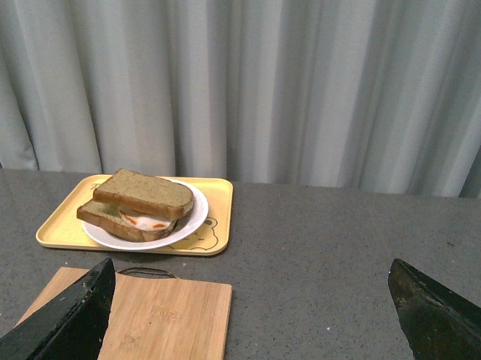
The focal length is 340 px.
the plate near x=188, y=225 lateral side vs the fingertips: left
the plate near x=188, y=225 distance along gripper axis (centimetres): 35.8
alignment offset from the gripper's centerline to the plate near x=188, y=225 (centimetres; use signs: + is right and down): -5.6, 24.2
